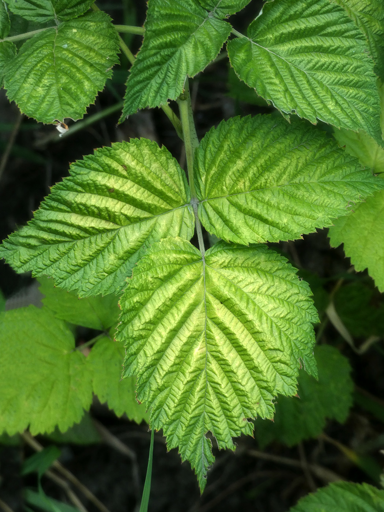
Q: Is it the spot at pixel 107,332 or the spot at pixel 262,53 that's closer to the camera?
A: The spot at pixel 262,53
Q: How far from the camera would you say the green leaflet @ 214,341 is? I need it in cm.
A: 20.2 cm
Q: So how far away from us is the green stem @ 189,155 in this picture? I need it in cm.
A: 21.2 cm
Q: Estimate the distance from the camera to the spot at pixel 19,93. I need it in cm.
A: 20.0 cm
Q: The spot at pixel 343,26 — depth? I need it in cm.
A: 19.3 cm
